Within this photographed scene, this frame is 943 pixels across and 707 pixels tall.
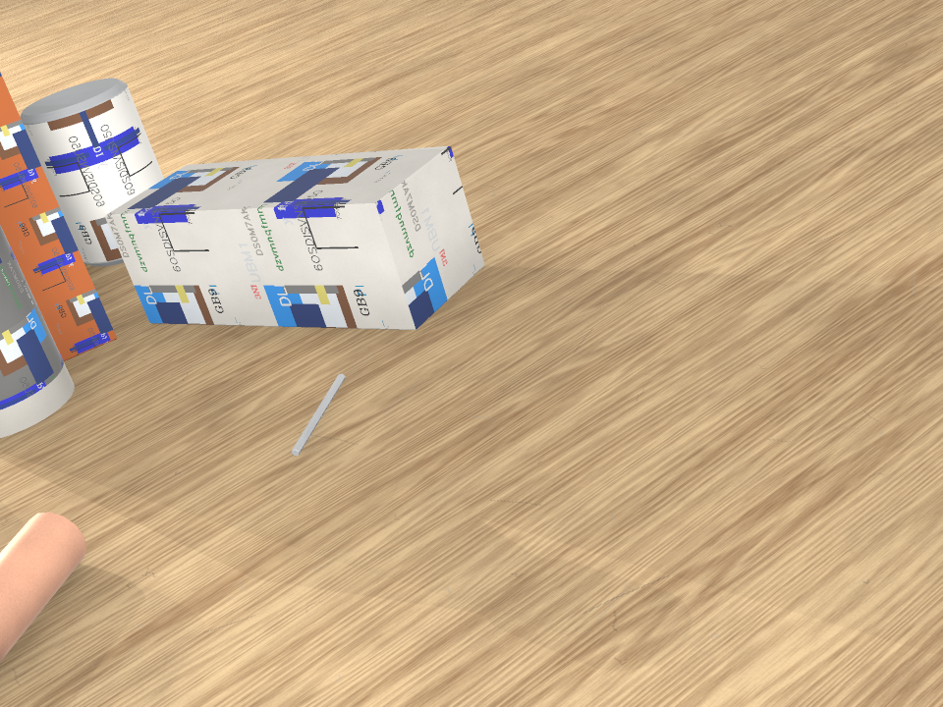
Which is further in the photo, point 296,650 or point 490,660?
point 296,650

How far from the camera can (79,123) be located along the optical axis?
32.55 inches

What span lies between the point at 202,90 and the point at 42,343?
671 mm

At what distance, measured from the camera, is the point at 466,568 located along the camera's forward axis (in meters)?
0.460

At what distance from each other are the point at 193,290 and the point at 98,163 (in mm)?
171

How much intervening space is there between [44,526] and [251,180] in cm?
25.9

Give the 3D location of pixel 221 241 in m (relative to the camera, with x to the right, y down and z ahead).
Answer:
(-0.134, -0.060, 0.689)

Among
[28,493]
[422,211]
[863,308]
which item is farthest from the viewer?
[422,211]

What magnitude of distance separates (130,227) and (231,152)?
34.4cm

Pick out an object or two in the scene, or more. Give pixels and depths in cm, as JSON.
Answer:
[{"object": "can", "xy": [92, 159], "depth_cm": 83.7}]

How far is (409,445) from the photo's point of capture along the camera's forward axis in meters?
0.549

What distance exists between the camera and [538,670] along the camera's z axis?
40.2 cm

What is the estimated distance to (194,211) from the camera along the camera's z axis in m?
0.688

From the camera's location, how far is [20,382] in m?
0.664

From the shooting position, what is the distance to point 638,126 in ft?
2.750

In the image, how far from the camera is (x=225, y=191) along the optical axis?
704 mm

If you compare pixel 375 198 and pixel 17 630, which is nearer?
pixel 17 630

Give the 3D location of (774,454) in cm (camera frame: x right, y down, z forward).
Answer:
(11.1, 3.7, 47.2)
